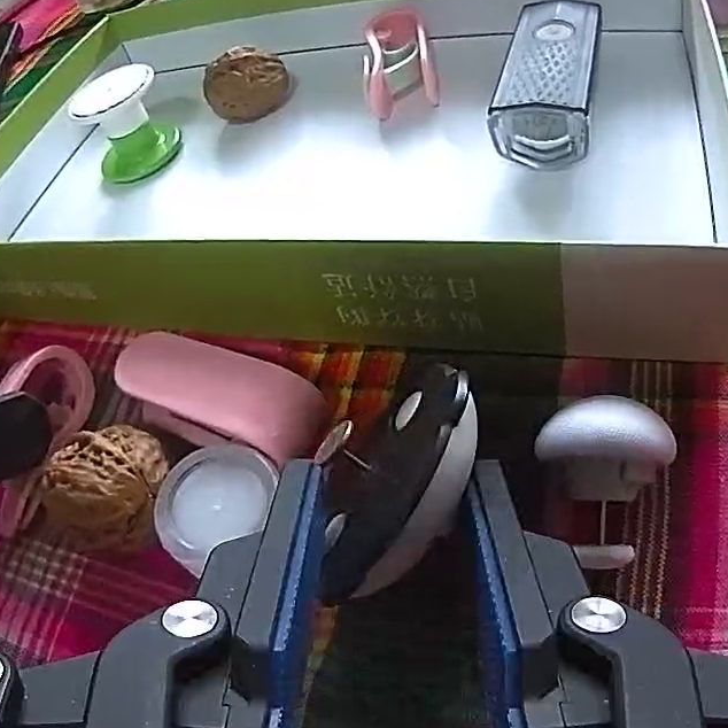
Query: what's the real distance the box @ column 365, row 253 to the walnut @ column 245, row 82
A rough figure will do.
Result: I'd say 12cm.
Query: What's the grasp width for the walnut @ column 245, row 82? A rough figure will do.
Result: Something like 3cm.
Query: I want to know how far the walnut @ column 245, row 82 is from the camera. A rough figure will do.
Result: Maybe 23cm.
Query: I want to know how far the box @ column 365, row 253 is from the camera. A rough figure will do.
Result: It's about 14cm away.
